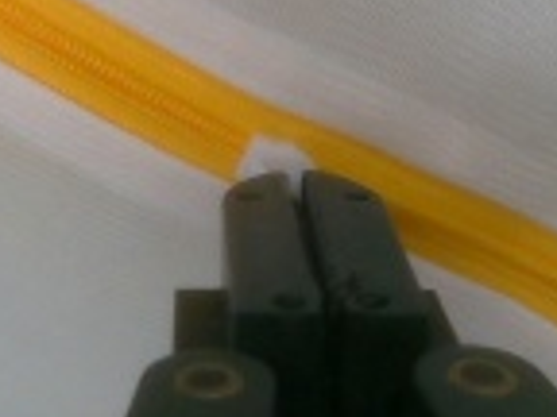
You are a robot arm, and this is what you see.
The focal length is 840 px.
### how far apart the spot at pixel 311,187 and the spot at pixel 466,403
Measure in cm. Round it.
4

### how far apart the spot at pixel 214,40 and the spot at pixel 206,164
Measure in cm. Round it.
2

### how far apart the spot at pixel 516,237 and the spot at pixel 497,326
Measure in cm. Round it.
2

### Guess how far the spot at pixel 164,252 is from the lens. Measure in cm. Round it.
13

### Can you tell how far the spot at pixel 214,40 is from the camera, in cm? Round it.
12

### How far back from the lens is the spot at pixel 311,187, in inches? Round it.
4

